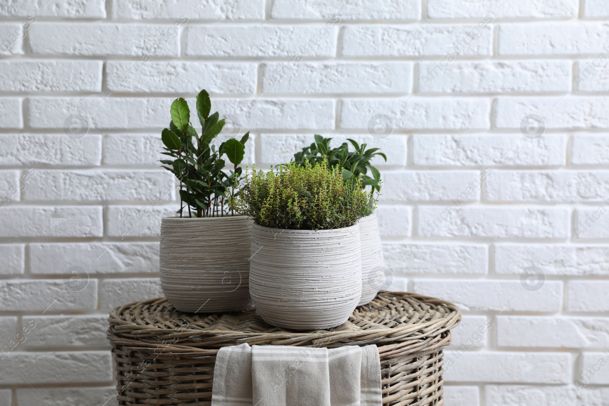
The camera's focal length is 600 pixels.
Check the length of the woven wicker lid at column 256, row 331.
41.9 centimeters.
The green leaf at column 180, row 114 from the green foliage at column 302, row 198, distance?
20.0 centimeters.
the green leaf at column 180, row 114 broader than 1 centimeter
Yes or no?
Yes.
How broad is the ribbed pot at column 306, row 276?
12.7 centimeters.
